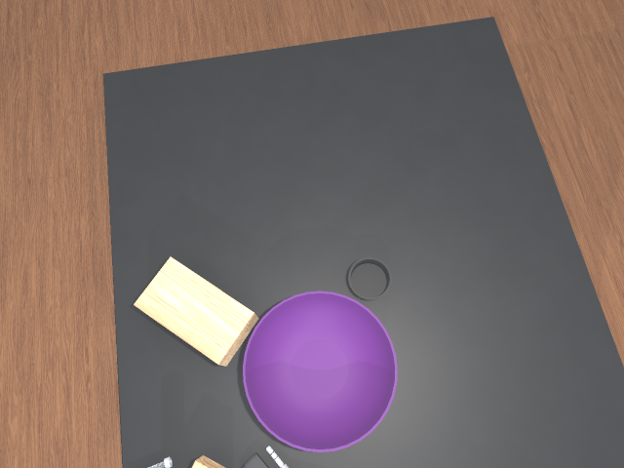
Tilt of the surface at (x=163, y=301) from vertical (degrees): 90°
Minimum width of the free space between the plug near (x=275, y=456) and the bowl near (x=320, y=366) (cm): 3.8 cm
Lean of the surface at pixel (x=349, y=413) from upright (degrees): 52°
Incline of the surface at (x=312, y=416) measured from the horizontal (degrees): 31°
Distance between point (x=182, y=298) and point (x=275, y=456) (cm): 23.4 cm
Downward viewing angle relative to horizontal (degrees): 72°
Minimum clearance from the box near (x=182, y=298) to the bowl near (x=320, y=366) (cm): 1.1 cm
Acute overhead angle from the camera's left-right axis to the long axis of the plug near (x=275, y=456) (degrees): 48°
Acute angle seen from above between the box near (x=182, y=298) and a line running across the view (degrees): 33°
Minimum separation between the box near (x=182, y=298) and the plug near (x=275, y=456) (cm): 11.6 cm
